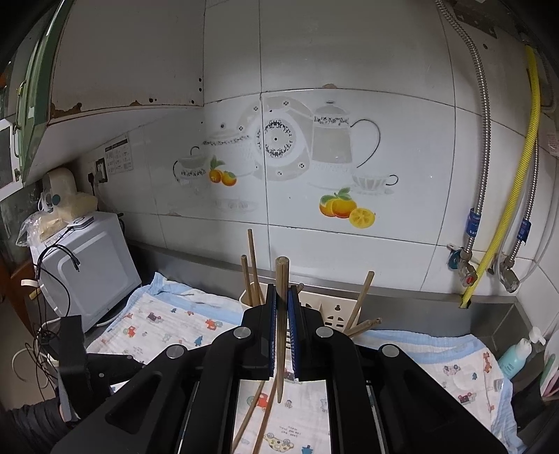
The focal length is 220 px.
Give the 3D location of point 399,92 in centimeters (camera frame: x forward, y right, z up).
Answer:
(23.6, 18.6, 22.4)

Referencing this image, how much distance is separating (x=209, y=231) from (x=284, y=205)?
199 millimetres

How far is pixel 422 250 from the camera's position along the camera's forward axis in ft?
1.099

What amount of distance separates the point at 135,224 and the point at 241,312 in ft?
1.465

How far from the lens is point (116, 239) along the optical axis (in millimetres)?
479

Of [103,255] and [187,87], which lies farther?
[103,255]

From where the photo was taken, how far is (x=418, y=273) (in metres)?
0.356

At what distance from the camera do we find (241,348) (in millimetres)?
72

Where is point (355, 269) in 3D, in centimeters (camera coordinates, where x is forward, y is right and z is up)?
(40.0, 15.0, -6.2)

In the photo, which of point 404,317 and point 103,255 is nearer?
point 404,317

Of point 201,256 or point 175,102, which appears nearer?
point 175,102

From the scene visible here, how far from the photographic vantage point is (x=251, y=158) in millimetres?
371

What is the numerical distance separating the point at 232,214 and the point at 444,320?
52.9 cm

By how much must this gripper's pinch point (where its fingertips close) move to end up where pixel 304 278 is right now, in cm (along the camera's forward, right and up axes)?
(31.6, 5.3, -4.9)

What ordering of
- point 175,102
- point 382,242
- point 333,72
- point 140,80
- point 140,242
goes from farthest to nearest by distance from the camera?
point 140,242
point 382,242
point 175,102
point 333,72
point 140,80

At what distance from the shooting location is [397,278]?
0.377 metres

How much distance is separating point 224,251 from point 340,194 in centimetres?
29.4

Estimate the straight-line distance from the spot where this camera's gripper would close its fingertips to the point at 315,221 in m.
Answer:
0.272

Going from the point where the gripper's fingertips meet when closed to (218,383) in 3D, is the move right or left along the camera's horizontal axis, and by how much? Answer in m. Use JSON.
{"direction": "left", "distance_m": 0.020}

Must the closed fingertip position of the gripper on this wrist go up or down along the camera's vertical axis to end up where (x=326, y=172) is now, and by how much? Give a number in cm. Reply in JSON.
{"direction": "up", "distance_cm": 14.5}

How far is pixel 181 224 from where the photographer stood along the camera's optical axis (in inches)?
19.92

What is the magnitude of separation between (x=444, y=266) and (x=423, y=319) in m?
0.127

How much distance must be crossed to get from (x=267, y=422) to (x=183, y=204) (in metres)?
0.488

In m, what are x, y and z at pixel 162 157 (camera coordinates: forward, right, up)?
(0.433, -0.278, 0.191)

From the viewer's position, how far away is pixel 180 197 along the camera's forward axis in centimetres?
46.8

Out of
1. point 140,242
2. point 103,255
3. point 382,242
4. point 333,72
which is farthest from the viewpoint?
point 140,242

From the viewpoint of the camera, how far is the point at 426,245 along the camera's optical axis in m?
0.328
